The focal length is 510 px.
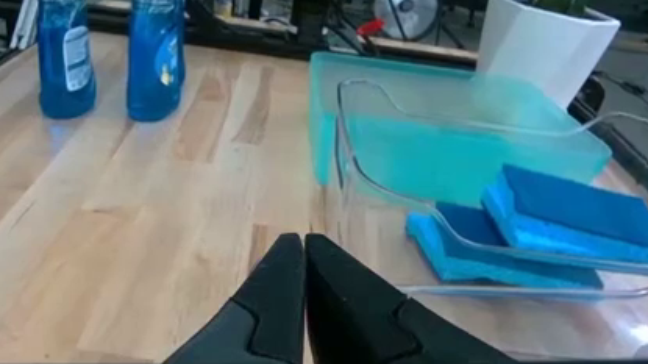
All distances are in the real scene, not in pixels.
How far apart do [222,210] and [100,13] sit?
20.08 inches

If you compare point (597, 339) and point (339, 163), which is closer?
point (597, 339)

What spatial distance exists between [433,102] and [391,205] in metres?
0.233

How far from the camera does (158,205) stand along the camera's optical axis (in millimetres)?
385

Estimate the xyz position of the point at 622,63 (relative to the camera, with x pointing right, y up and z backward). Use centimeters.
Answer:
(234.1, 94.0, -426.4)

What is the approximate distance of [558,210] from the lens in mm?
366

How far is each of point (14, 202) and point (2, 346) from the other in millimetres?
139

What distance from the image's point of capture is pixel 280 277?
83mm

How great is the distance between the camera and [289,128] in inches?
21.33

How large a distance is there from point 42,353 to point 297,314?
0.809 ft

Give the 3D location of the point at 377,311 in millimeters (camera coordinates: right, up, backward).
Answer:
(7, -18, -73)

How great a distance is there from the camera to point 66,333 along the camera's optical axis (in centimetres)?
26.9

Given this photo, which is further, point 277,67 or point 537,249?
point 277,67

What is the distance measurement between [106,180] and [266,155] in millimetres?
151

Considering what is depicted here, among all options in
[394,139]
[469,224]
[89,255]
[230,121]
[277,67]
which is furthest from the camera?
[277,67]

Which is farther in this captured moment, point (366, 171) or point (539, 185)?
point (366, 171)

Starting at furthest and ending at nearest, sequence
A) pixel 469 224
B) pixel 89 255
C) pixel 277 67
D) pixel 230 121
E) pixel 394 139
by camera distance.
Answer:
pixel 277 67
pixel 230 121
pixel 394 139
pixel 469 224
pixel 89 255

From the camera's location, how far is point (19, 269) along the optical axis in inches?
11.82

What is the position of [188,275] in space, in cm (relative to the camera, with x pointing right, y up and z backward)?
(-9.0, -6.2, -32.7)

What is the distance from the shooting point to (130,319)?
28.7cm

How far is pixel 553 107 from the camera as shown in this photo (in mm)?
544

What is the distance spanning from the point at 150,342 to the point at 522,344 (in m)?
0.231

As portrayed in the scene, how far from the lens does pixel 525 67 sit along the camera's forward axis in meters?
0.624
